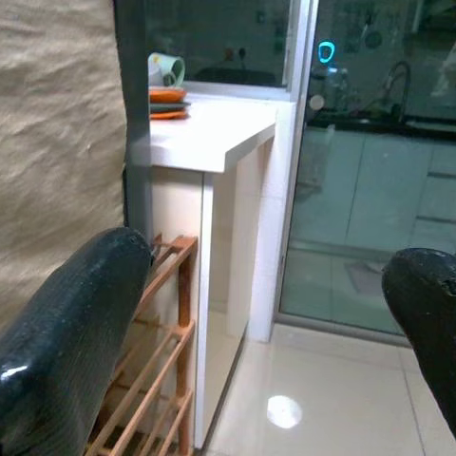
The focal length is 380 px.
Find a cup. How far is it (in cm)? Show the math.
Location: (172, 66)
Edges: (163, 83), (168, 55)
Span in the image = sqrt((168 - 163)^2 + (83 - 55)^2) = 28 px
Actual span ≈ 6.4 cm
Depth = focal length * actual span / span in the image = 380 * 6.4 / 28 = 86.9 cm
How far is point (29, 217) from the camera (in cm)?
29.2
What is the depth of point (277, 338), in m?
1.31
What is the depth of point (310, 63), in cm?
103.0
